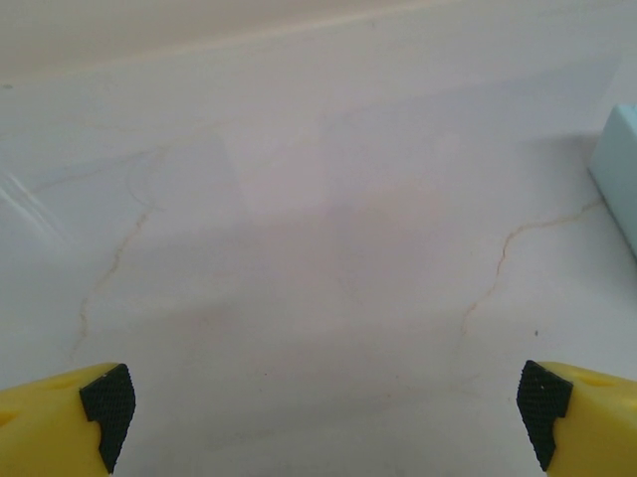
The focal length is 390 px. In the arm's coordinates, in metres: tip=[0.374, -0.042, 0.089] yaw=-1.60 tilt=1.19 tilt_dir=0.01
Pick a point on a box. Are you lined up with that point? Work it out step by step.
Box: pixel (620, 164)
Spot straight below the gripper: (343, 457)
Error right in the picture ~ 0.146 m
Error up in the picture ~ 0.121 m
Picture right, in the arm's axes = (cos(yaw), sin(yaw)) = (cos(-1.60), sin(-1.60)) = (-0.029, -1.000)
Picture up, in the arm's axes = (-sin(yaw), cos(yaw)) = (1.000, -0.029)
Move = error right * picture right + error up * picture up = 0.146 * (-0.029, -1.000) + 0.121 * (1.000, -0.029) = (0.117, -0.150) m
Target = tip + move = (0.374, -0.042) + (0.117, -0.150) = (0.491, -0.192) m
Length of the move = sqrt(0.117**2 + (-0.150)**2) = 0.190 m
Lined up (within 0.02 m)? 0.190 >= 0.02, so no
